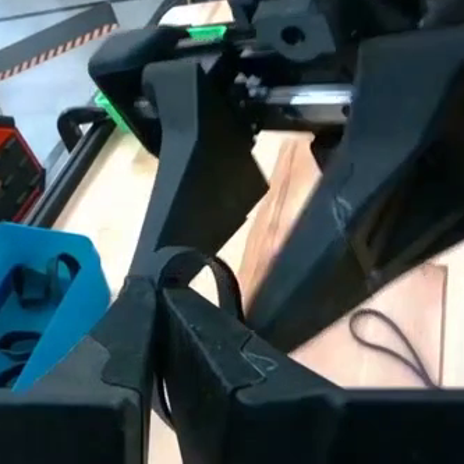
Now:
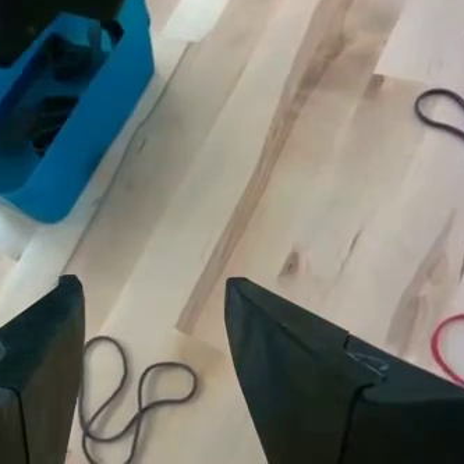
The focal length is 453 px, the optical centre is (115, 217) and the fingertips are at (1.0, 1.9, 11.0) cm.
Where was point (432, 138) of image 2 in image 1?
[371, 360]
